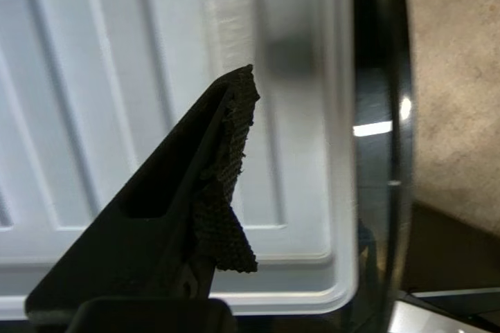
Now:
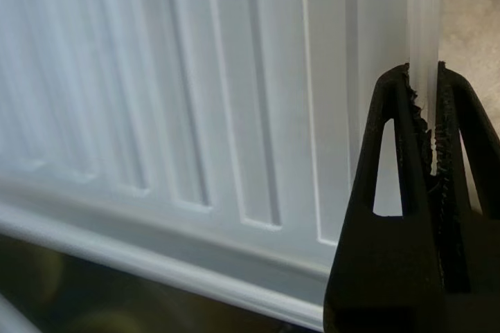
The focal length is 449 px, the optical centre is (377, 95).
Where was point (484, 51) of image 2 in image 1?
[442, 44]
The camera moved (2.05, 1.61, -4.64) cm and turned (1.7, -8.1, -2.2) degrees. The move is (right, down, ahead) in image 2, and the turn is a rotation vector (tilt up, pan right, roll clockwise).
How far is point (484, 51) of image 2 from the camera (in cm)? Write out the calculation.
Same point in image 1: (442, 44)
Lens distortion: small
Corrected for the turn = (442, 44) rotated by (-1.7, 8.1, 2.2) degrees = (510, 60)
Disparity in x = 510 - 484 = 26 px
Pixels from centre = 510 - 377 = 133 px
Depth = (focal length · move right - pixels from centre · move ahead) / disparity = (449 · 2.05 - 133 · (-4.64)) / 26 = (920.45 - (-617.12)) / 26 = 1537.57 / 26 = 59.1 cm
